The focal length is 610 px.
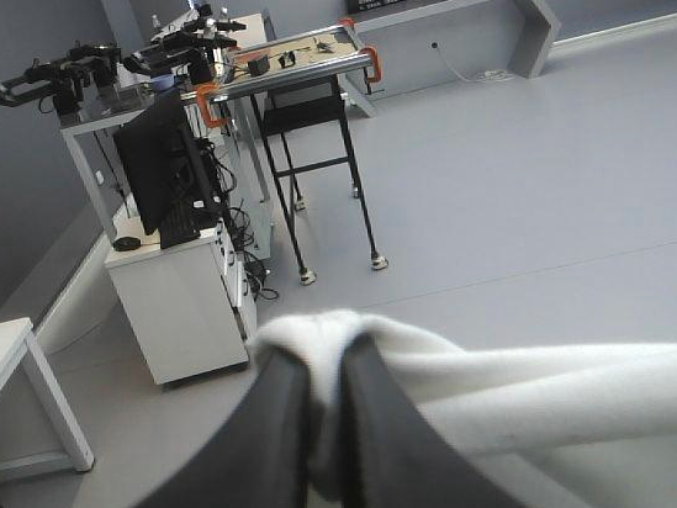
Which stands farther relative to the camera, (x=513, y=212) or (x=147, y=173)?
(x=513, y=212)

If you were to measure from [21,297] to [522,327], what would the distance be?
2700mm

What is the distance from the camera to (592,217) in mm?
3052

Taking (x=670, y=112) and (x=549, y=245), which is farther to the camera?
(x=670, y=112)

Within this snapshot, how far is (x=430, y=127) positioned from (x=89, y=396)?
334.0 cm

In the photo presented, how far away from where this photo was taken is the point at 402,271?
9.882 feet

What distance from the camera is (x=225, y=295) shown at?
94.73 inches

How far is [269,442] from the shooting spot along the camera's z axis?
0.264 ft

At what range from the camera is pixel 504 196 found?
347.2 cm

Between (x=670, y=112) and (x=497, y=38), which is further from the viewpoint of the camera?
(x=497, y=38)

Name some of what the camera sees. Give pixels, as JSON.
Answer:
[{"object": "T-shirt", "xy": [525, 401]}]

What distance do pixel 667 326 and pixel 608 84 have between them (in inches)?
122.89

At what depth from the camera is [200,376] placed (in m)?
2.611

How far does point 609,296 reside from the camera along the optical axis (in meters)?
2.465

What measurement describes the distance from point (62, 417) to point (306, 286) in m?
1.309

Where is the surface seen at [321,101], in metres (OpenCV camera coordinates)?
(-0.092, -0.817, 3.219)

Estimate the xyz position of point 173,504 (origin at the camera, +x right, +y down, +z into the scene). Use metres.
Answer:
(-0.017, 0.026, 0.066)

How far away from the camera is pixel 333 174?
4.484 metres
